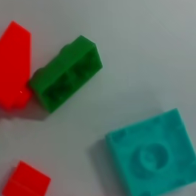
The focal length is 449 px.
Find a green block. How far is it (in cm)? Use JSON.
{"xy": [64, 73], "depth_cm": 18.3}
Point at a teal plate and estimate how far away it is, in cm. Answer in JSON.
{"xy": [153, 155], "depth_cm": 19.0}
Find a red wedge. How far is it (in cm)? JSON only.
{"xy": [4, 66], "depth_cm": 18.3}
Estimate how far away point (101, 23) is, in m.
0.20
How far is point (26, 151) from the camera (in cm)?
19.5
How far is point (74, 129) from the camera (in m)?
0.20
